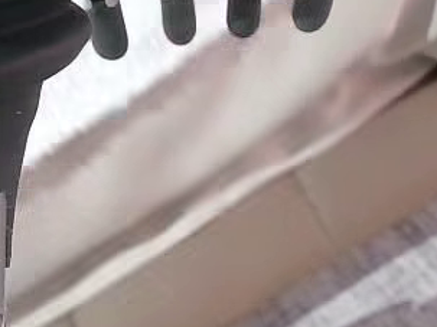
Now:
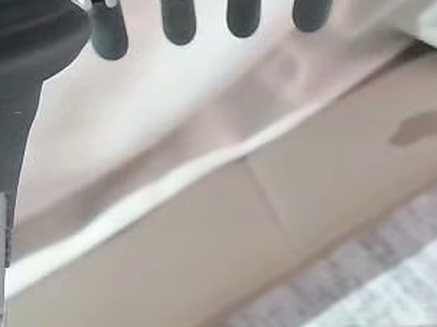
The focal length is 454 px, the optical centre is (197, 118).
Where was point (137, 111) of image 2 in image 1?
[211, 146]
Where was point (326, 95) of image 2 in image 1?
[362, 114]
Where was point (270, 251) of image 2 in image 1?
[315, 246]
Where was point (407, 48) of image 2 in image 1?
[433, 69]
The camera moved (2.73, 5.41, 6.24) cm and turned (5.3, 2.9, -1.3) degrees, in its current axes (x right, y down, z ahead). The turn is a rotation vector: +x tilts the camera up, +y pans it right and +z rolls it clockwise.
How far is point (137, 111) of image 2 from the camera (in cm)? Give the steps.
Match in image 1: (211, 146)
Lens distortion: small
Corrected for the turn = (211, 146) rotated by (-5.3, -2.9, 1.3) degrees = (187, 189)
Disparity in y = 189 - 111 = 78 px
Pixels from centre = 189 - 118 = 71 px
Depth = (focal length * move down - pixels from centre * move ahead) / disparity = (454 * 5.41 - 71 * 6.24) / 78 = (2456.14 - 443.04) / 78 = 2013.1 / 78 = 25.8 cm
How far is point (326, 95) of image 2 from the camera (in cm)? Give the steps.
Match in image 1: (362, 114)
Lens distortion: small
Corrected for the turn = (362, 114) rotated by (-5.3, -2.9, 1.3) degrees = (337, 159)
Disparity in y = 159 - 95 = 64 px
Pixels from centre = 159 - 118 = 41 px
Depth = (focal length * move down - pixels from centre * move ahead) / disparity = (454 * 5.41 - 41 * 6.24) / 64 = (2456.14 - 255.84) / 64 = 2200.3 / 64 = 34.4 cm
